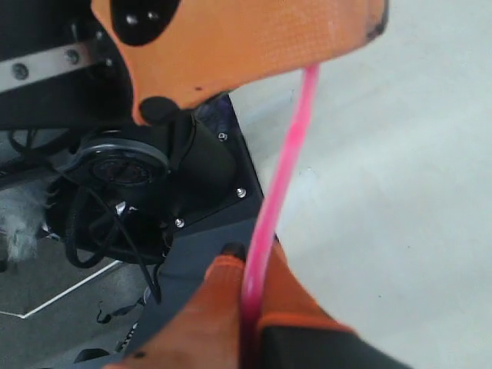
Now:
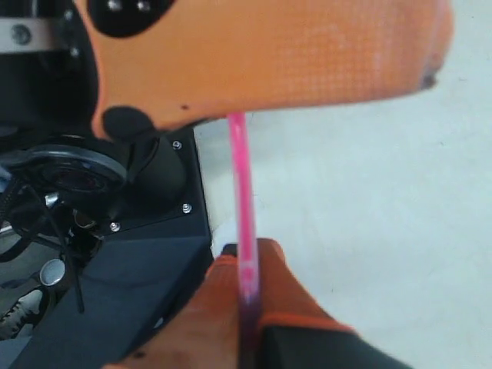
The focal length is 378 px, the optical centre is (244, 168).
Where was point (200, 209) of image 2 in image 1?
[255, 191]
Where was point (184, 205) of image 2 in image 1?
[238, 190]
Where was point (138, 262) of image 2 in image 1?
[206, 253]
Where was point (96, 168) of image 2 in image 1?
[137, 156]
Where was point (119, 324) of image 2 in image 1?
hidden
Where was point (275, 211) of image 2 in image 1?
[331, 179]
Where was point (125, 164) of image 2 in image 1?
[165, 151]
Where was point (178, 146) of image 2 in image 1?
[224, 137]
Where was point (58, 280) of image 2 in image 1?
hidden
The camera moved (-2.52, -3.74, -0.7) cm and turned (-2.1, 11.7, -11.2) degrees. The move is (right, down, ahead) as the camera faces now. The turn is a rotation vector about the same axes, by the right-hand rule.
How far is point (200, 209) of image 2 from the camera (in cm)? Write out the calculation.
Match in image 1: (255, 191)
Lens distortion: small
Without the rotation = (255, 191) rotated by (2.1, -11.7, 11.2) degrees = (174, 172)
Disparity in y = 172 − 209 = -37 px
Pixels from centre = 172 − 168 = 4 px
Depth = (focal length × move down − pixels from centre × move ahead) / disparity = (378 × (-3.74) − 4 × (-0.7)) / (-37) = (-1413.72 − (-2.8)) / (-37) = -1410.92 / (-37) = 38.1 cm
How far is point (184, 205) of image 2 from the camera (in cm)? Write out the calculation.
Match in image 1: (238, 190)
Lens distortion: small
Without the rotation = (238, 190) rotated by (2.1, -11.7, 11.2) degrees = (157, 167)
Disparity in y = 167 − 205 = -38 px
Pixels from centre = 167 − 168 = -1 px
Depth = (focal length × move down − pixels from centre × move ahead) / disparity = (378 × (-3.74) − (-1) × (-0.7)) / (-38) = (-1413.72 − 0.7) / (-38) = -1414.42 / (-38) = 37.2 cm
